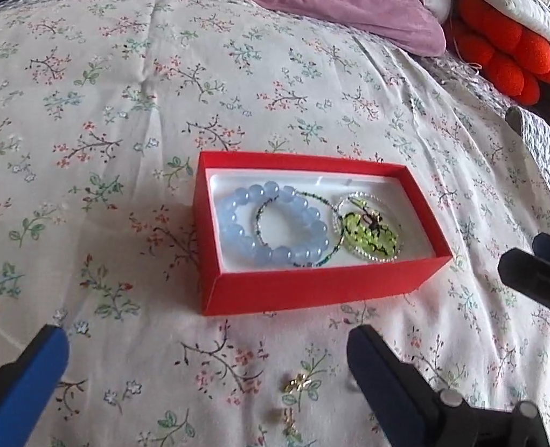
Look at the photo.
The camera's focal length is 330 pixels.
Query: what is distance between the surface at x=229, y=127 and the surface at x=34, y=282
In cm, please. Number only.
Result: 21.6
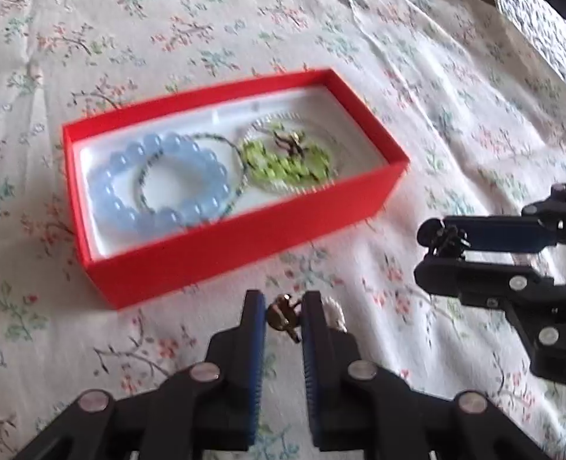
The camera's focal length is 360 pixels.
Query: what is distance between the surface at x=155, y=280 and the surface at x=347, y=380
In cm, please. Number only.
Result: 12.2
